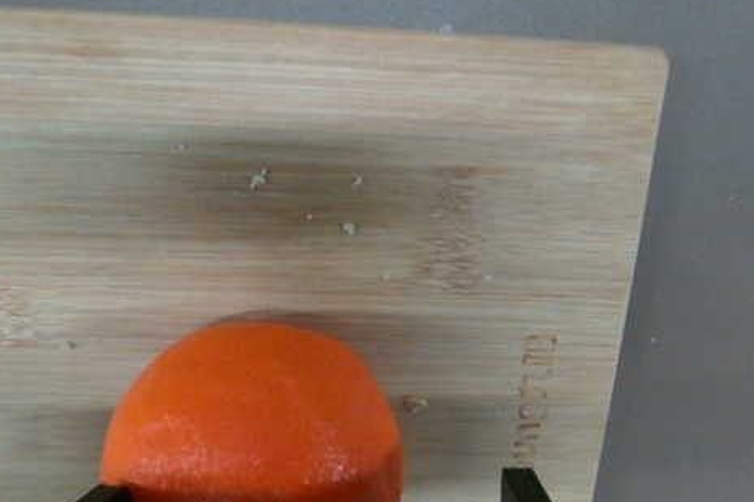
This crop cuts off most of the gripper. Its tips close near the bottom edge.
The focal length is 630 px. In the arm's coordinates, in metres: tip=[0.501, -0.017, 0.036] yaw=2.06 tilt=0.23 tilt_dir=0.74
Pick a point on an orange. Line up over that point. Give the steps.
Orange: pixel (255, 440)
Where the gripper would land: (316, 482)
Error right in the picture ~ -0.012 m
Error up in the picture ~ 0.027 m
Picture right, in the arm's axes = (cos(yaw), sin(yaw)) = (cos(2.06), sin(2.06)) = (-0.470, 0.883)
Picture up, in the arm's axes = (-sin(yaw), cos(yaw)) = (-0.883, -0.470)
Move = error right * picture right + error up * picture up = -0.012 * (-0.470, 0.883) + 0.027 * (-0.883, -0.470) = (-0.018, -0.023) m
New position = tip + move = (0.501, -0.017) + (-0.018, -0.023) = (0.483, -0.040) m
Length of the move = sqrt((-0.018)**2 + (-0.023)**2) = 0.029 m
Already lined up (within 0.02 m)? 0.029 >= 0.02, so no
